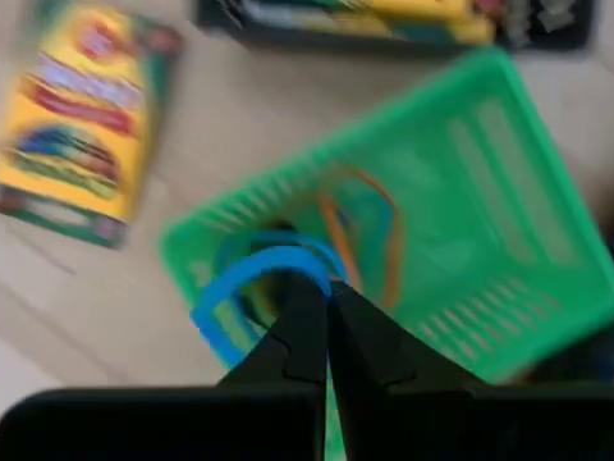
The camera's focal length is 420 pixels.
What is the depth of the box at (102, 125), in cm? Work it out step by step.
True size ~ 7.4 cm
Edges: (7, 98), (155, 140)
Size in the image = sqrt((155 - 7)**2 + (140 - 98)**2) = 154 px
Distance = focal length * true size / size in the image = 420 * 7.4 / 154 = 20.2 cm
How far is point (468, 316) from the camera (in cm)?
20.0
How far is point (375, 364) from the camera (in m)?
0.07
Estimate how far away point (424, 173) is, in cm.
21.4
